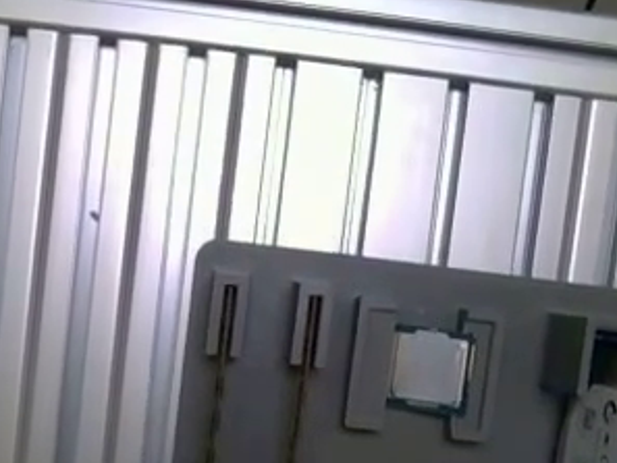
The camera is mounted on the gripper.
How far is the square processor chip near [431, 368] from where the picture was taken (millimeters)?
approx. 357 mm
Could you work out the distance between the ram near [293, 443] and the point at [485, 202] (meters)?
approx. 0.137 m
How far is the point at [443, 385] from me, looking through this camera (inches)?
approx. 14.0 in
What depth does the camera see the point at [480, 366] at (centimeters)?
approx. 35.9 cm
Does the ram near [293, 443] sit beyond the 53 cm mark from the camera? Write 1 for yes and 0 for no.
0
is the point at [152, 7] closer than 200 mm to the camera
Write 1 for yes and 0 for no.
0
